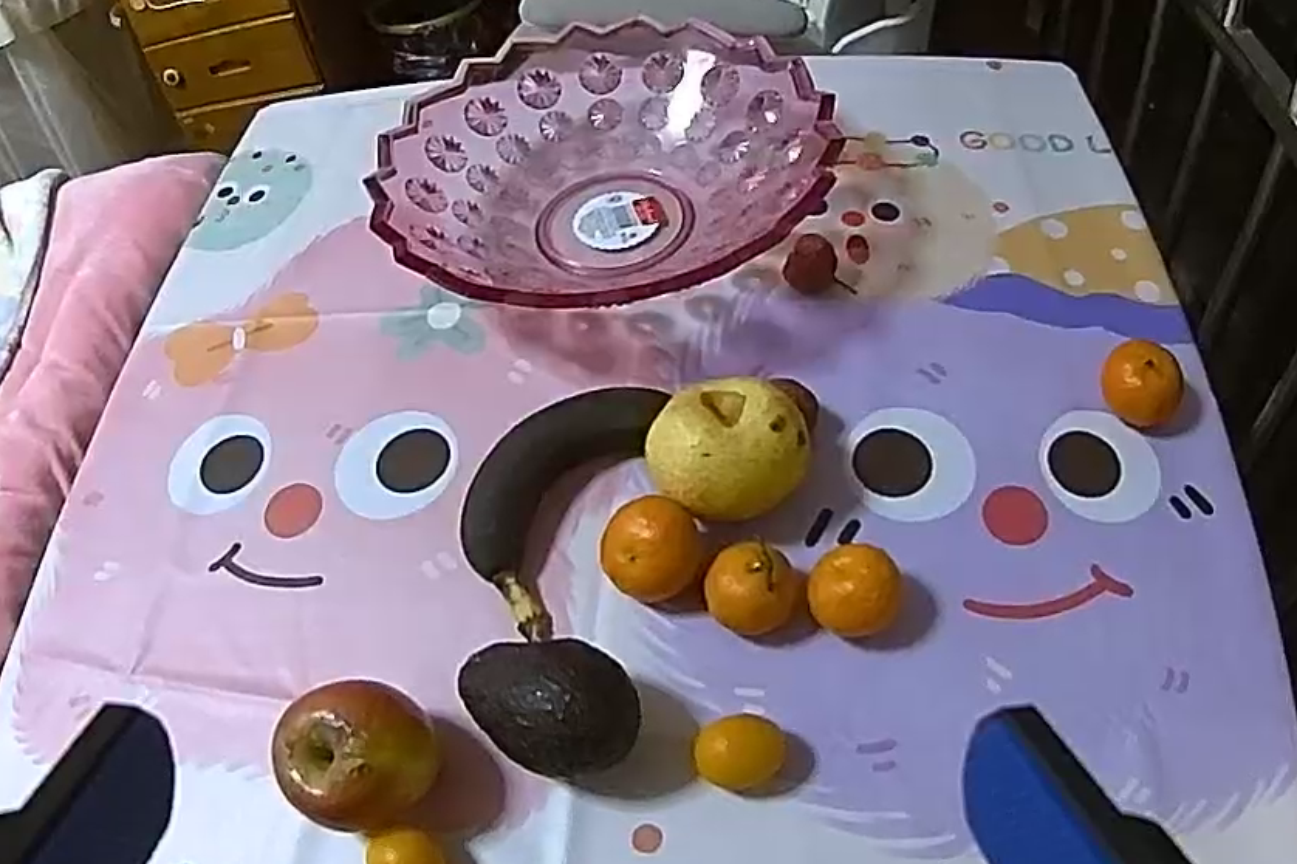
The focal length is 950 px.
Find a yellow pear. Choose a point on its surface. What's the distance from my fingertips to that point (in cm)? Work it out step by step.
Where the fingertips would meet: at (578, 696), depth ≈ 12.9 cm
Yellow pear: at (729, 446), depth ≈ 40.3 cm
Ahead = object depth - fingertip depth = 40.3 - 12.9 = 27.4 cm
Right of the fingertips ≈ 6.7 cm
Down from the fingertips ≈ -3.2 cm
Straight-line distance = √(ahead² + right² + down²) = √(27.4² + 6.7² + (-3.2)²) = 28.4 cm
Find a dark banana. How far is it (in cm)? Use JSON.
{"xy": [528, 480], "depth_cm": 45.6}
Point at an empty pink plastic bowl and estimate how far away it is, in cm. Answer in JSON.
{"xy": [604, 178], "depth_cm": 61.1}
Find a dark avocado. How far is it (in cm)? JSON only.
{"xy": [550, 702], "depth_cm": 36.0}
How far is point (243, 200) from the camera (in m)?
0.680
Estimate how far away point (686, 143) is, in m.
0.600
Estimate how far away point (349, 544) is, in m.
0.476
